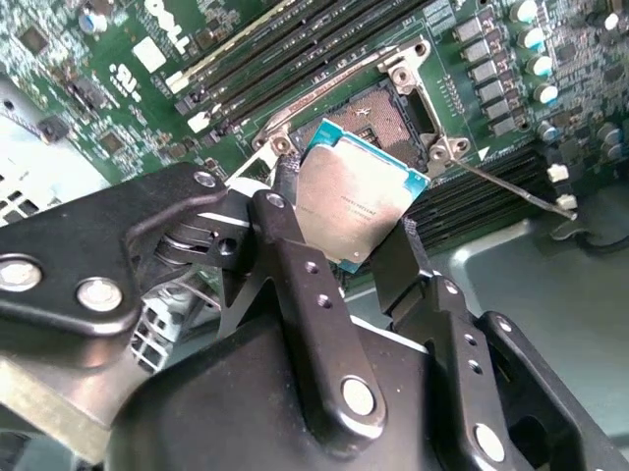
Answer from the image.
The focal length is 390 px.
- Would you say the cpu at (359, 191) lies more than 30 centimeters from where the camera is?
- Nope.
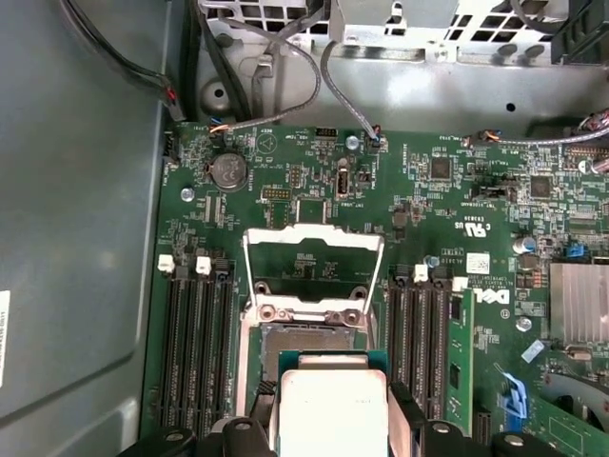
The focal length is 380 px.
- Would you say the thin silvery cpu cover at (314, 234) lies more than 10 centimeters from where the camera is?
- Yep.
